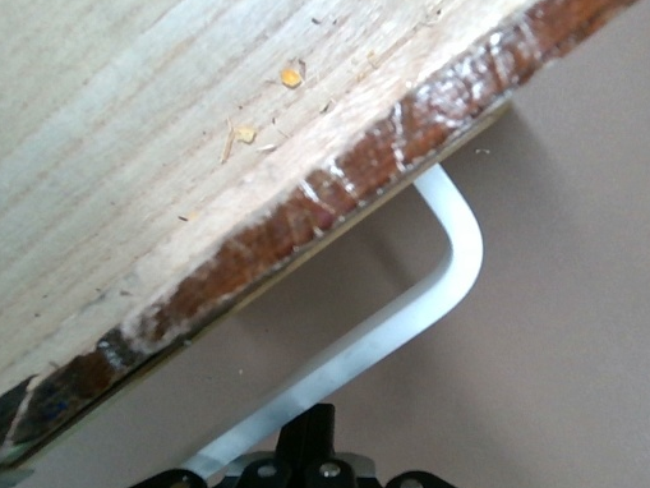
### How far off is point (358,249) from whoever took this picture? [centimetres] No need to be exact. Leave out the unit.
26

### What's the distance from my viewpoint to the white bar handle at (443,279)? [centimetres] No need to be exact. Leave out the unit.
13

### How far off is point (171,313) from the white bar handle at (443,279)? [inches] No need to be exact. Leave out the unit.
3

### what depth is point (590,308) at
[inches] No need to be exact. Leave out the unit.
10

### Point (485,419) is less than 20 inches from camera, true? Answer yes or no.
Yes.

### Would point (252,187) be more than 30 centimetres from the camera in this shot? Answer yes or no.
No.

